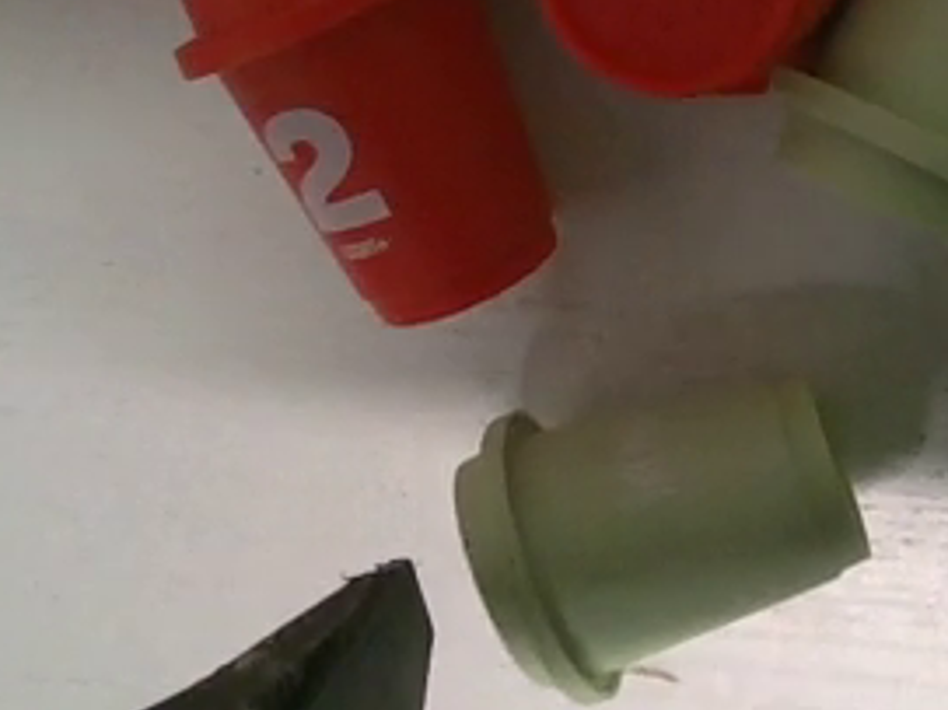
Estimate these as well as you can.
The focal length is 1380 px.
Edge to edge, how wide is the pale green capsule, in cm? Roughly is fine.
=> 3 centimetres
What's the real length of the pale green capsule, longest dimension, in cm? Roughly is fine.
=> 4 centimetres
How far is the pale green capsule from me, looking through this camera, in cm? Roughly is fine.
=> 16 centimetres
